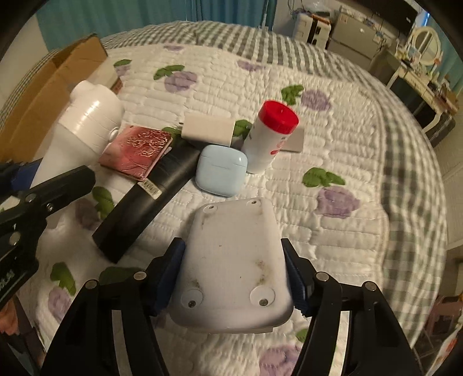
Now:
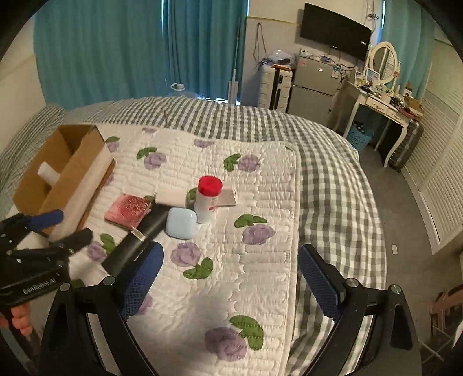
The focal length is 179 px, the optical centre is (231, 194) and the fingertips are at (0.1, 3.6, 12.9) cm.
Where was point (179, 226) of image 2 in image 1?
[218, 174]
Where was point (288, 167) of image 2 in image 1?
[368, 117]
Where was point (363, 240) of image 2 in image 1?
[436, 232]
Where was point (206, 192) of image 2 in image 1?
[273, 123]
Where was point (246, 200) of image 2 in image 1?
[314, 148]
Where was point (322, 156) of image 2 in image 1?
[401, 116]
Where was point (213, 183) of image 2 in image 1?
[284, 113]
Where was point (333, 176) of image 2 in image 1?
[416, 144]
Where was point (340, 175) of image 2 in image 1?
[420, 145]
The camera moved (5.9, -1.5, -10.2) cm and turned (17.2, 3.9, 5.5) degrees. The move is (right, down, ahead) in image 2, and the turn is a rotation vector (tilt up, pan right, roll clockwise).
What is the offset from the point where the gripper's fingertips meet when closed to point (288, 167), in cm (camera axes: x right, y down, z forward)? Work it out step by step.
Same point in image 1: (368, 117)
Lens distortion: too large to triangulate
Depth ≈ 30.7 cm
Right of the camera ≈ 10.3 cm
Down from the camera ≈ -4.8 cm
From the fingertips = (right, down, depth) - fingertips = (10.3, -4.8, 30.7) - (0.1, 3.6, 12.9) = (10.2, -8.4, 17.8) cm
Would closing now pinch that exact spot? no
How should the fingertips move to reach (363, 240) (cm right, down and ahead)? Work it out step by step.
Same point in image 1: (436, 232)
Lens distortion: too large to triangulate
Depth ≈ 20.5 cm
Right of the camera ≈ 19.7 cm
Down from the camera ≈ 6.9 cm
From the fingertips = (right, down, depth) - fingertips = (19.7, 6.9, 20.5) - (0.1, 3.6, 12.9) = (19.6, 3.3, 7.6) cm
Would closing now pinch that exact spot? no
